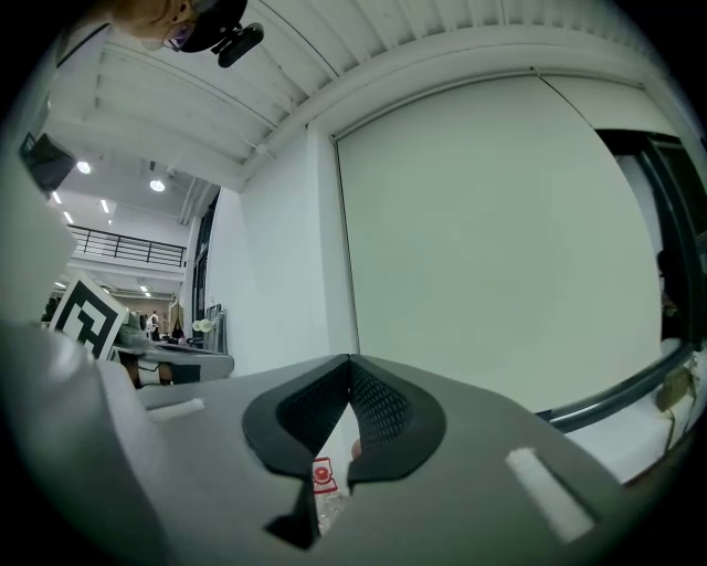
Input: Does the camera see the point at x=387, y=354 at a greater distance than the point at x=208, y=200?
(A) Yes (B) No
Output: (B) No
Input: Does the camera see the point at x=444, y=268 at a greater distance than the point at x=275, y=304?
(A) Yes (B) No
Output: (B) No
Input: Does the camera see the point at x=481, y=272 at a greater distance than the point at x=209, y=200?
(A) Yes (B) No
Output: (B) No
Input: Tell me the distance between the point at x=275, y=304 and the point at x=387, y=354.
(A) 25.0 inches (B) 16.7 inches (C) 37.3 inches (D) 11.2 inches
Output: (A) 25.0 inches
Input: For the log: distance between the point at x=209, y=200 and the point at x=419, y=364?
(A) 238.2 inches (B) 399.0 inches
Output: (A) 238.2 inches
Input: Estimate depth: the point at x=419, y=364.
(A) 24.2 inches (B) 52.0 inches (C) 111.8 inches
Output: (A) 24.2 inches
